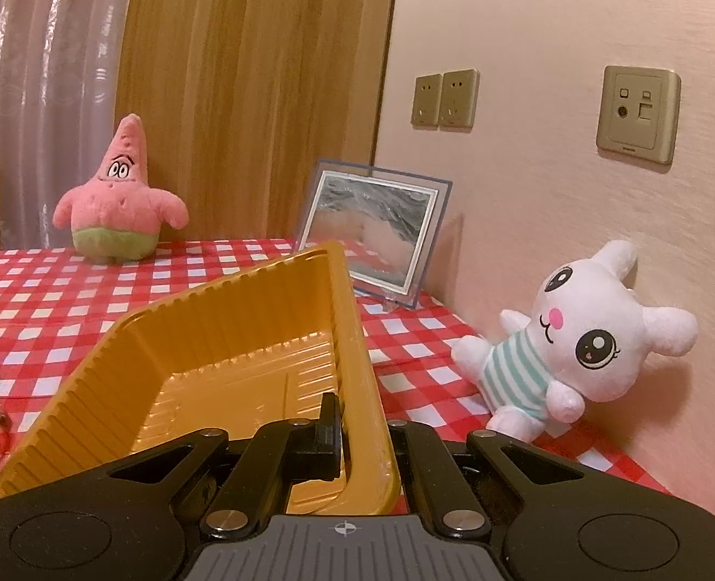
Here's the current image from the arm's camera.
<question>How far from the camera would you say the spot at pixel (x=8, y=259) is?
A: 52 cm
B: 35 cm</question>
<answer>A</answer>
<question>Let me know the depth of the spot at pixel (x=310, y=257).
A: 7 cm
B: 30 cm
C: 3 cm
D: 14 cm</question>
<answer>B</answer>
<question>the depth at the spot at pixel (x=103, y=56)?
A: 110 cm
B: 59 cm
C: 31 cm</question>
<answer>A</answer>
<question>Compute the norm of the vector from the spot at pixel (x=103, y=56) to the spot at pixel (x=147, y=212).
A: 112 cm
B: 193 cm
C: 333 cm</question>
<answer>A</answer>
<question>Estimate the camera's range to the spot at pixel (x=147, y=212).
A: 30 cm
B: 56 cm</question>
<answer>B</answer>
